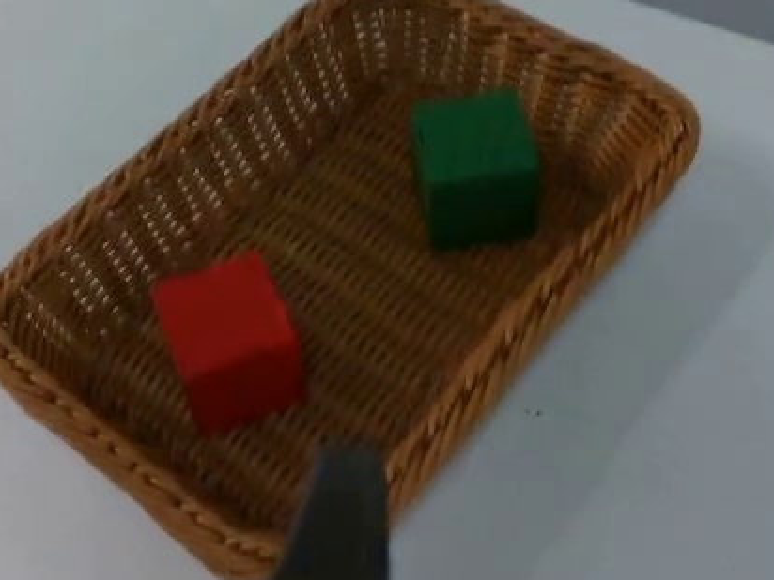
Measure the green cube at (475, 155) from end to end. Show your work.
True size ≈ 6.6 cm
Edge pixels: (468, 99), (487, 242)
Size in the image = √((487 − 468)² + (242 − 99)²) = 144 px
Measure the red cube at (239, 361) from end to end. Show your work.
True size ≈ 6.7 cm
Edge pixels: (207, 268), (259, 417)
Size in the image = √((259 − 207)² + (417 − 268)²) = 158 px
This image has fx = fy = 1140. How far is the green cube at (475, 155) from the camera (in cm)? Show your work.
Distance = focal length × true size ÷ size in the image = 1140 × 6.6 ÷ 144 = 52.2 cm
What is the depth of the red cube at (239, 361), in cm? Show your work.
Distance = focal length × true size ÷ size in the image = 1140 × 6.7 ÷ 158 = 48.3 cm
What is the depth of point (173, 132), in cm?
52.2
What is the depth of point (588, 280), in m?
0.46
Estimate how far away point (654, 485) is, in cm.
46.3
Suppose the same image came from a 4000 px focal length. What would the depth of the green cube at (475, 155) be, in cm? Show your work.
Distance = focal length × true size ÷ size in the image = 4000 × 6.6 ÷ 144 = 183.3 cm
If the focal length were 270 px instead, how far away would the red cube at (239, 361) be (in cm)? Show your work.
Distance = focal length × true size ÷ size in the image = 270 × 6.7 ÷ 158 = 11.4 cm
